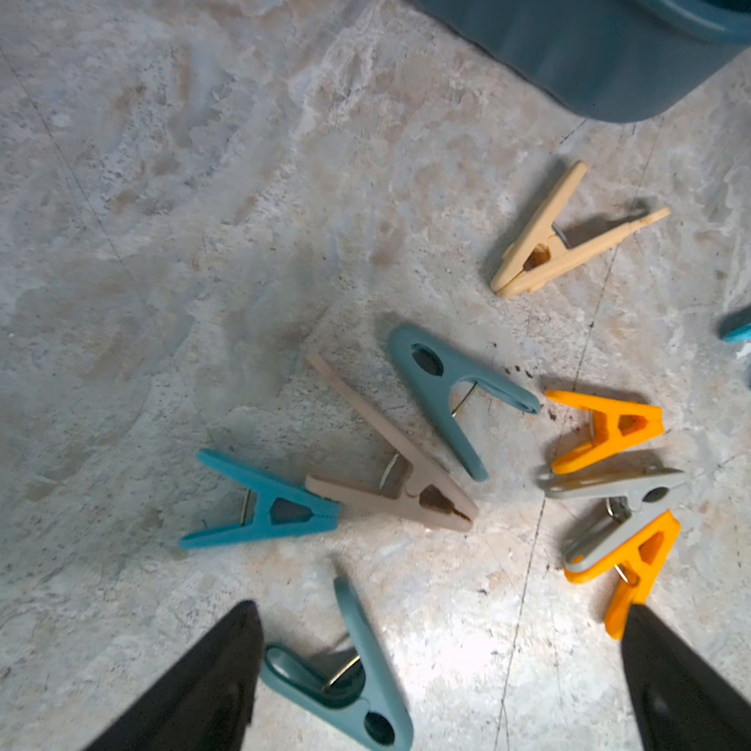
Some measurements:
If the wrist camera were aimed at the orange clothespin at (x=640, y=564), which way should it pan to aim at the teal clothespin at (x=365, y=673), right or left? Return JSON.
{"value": "left"}

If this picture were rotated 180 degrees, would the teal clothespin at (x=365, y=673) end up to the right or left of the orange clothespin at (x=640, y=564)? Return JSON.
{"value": "right"}

